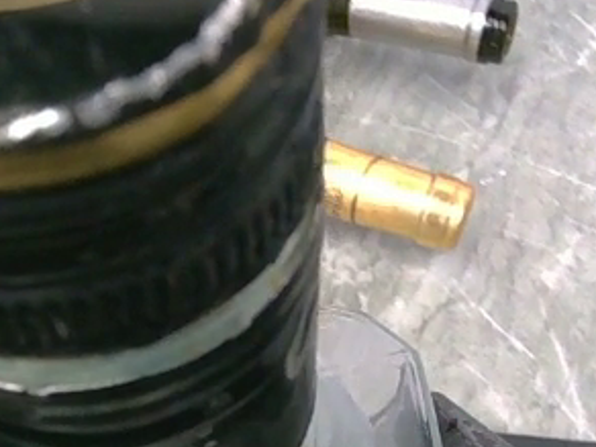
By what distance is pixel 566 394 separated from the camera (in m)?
0.353

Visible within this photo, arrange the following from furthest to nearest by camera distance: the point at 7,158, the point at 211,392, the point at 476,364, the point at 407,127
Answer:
the point at 407,127
the point at 476,364
the point at 211,392
the point at 7,158

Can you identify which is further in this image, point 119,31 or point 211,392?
point 211,392

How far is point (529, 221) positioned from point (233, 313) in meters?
0.351

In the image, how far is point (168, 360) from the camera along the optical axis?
6.9 centimetres

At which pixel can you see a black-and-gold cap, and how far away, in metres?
(164, 419), 0.076 metres

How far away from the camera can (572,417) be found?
1.139 feet

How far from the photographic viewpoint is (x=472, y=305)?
0.377m

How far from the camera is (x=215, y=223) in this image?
6.1cm

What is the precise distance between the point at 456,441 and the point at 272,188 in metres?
0.073

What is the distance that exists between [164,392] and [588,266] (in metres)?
0.346

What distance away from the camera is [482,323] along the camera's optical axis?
14.63 inches

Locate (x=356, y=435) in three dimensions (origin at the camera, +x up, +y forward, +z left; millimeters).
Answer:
(-30, 125, -8)

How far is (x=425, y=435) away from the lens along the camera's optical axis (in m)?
0.131

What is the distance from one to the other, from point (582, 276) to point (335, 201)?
118 millimetres

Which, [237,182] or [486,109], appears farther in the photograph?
[486,109]

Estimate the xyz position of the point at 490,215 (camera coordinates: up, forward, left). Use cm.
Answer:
(0.3, 40.5, -8.6)

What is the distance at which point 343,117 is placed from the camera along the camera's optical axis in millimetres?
439
